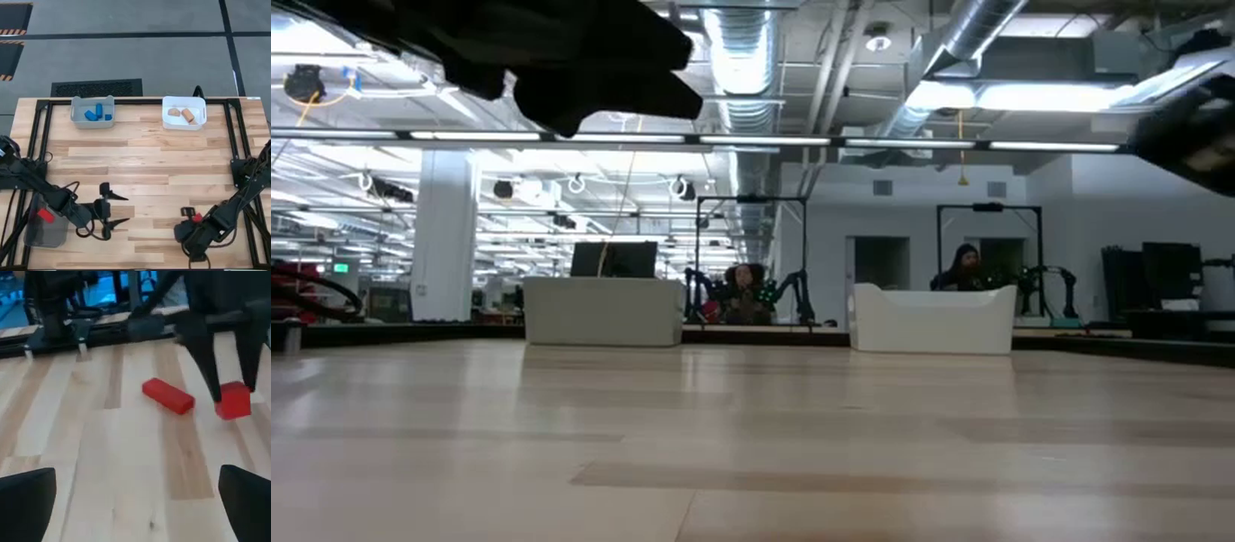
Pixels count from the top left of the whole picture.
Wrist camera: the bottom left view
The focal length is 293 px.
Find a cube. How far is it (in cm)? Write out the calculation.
Location: (234, 402)
Edges: (231, 382), (233, 418)
Size in pixels = √((233 - 231)² + (418 - 382)²) = 36 px
Physical size ≈ 3.8 cm
Depth = focal length · physical size / size in pixels = 293 · 3.8 / 36 = 30.9 cm
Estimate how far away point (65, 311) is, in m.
0.55
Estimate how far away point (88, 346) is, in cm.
56.0
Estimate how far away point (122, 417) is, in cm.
37.0
